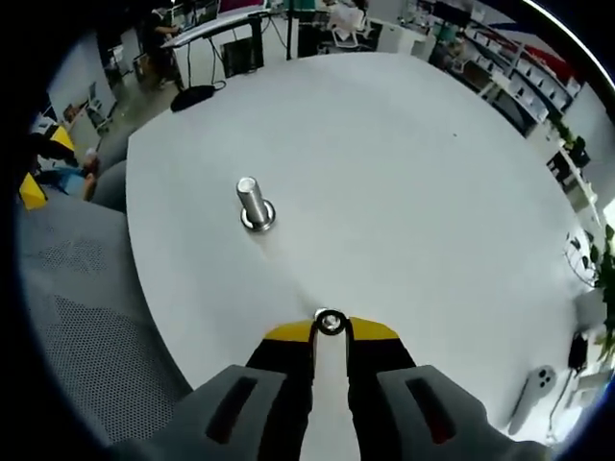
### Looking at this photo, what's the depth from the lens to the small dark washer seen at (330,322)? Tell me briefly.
It's roughly 0.118 meters from the lens.

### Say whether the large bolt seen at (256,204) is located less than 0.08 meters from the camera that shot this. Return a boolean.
False

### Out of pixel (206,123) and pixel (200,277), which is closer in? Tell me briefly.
pixel (200,277)

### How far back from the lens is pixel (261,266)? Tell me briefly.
Depth: 0.195 meters.

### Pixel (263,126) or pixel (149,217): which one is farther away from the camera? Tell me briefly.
Pixel (263,126), I'd say.

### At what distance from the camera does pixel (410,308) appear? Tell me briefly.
The camera is 0.188 meters from pixel (410,308).

